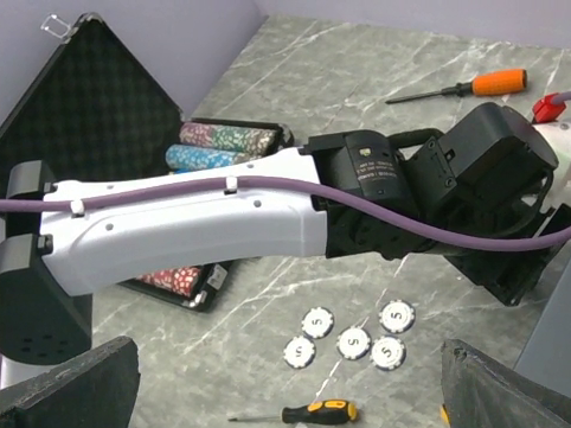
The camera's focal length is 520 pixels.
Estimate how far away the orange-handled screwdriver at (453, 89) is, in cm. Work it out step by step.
Physical size ≈ 17.3 cm
Opposite edges: (396, 97), (526, 79)
Size in the image = √((526 - 396)² + (97 - 79)²) = 131 px
Distance = focal length × physical size / size in the image = 520 × 17.3 / 131 = 68.7 cm
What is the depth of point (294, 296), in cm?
64.8
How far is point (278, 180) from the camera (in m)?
0.33
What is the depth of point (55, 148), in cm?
68.9
